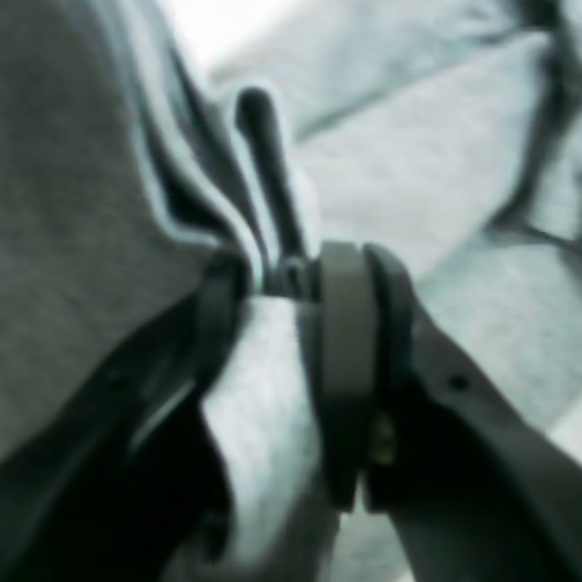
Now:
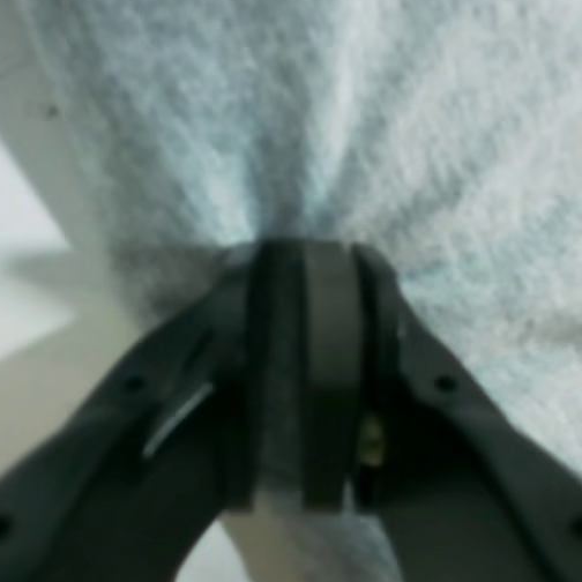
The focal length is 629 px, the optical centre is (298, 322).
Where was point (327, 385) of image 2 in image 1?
moved
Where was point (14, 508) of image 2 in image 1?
on the gripper
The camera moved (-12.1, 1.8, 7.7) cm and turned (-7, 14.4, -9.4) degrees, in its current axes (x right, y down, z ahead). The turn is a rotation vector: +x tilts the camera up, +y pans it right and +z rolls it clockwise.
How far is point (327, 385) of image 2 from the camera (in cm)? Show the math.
Match in image 1: it moved, so can't triangulate
Depth: about 8.8 cm
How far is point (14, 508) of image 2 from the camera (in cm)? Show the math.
Match in image 1: it moves with the camera, so can't triangulate
Depth: about 6.2 cm
